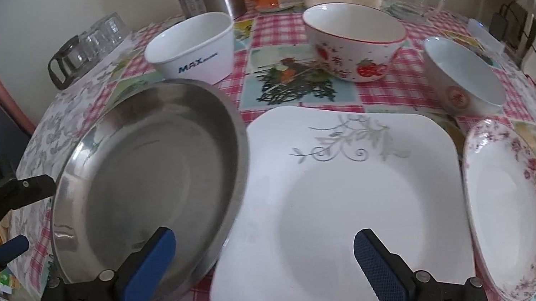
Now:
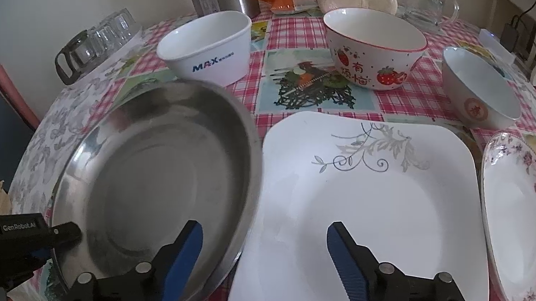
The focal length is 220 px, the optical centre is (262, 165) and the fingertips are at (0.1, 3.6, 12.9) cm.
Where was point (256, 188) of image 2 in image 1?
[242, 179]
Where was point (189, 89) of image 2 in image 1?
[181, 87]
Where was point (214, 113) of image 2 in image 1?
[204, 109]
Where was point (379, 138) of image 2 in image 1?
[357, 128]
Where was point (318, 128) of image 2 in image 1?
[296, 121]
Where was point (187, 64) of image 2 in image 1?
[173, 66]
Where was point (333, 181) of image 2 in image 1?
[312, 171]
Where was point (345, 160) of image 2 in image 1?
[323, 151]
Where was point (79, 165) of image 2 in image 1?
[78, 163]
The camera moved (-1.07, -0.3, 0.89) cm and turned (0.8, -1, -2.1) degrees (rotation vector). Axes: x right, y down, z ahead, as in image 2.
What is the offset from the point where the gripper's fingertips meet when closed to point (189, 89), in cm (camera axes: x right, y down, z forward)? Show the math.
In image 1: (181, 87)
Lens distortion: too large to triangulate
Depth by eye: about 20.2 cm
Right of the camera: about -7.3 cm
Down from the camera: about -7.6 cm
From the fingertips = (right, down, depth) - fingertips = (-7.3, -7.6, 20.2) - (0.1, 3.6, 12.9) = (-7.4, -11.2, 7.3) cm
If I closed now, would that point be between the fingertips? no
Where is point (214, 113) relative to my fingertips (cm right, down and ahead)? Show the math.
In image 1: (204, 109)
Lens distortion: small
Corrected for the turn = (204, 109) rotated by (-0.8, 1, 2.1) degrees = (210, 110)
Shift in x = 210 - 214 = -4 px, too small to triangulate
Depth by eye: about 19.3 cm
Right of the camera: about -4.4 cm
Down from the camera: about -4.8 cm
From the fingertips = (right, down, depth) - fingertips = (-4.4, -4.8, 19.3) - (0.1, 3.6, 12.9) = (-4.5, -8.4, 6.4) cm
If I closed now, would that point be between the fingertips? no
